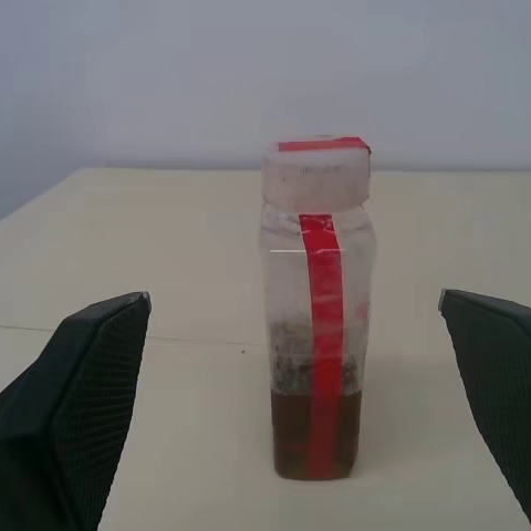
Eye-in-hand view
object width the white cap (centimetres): 3.7
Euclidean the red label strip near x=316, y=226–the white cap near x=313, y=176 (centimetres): 1.7
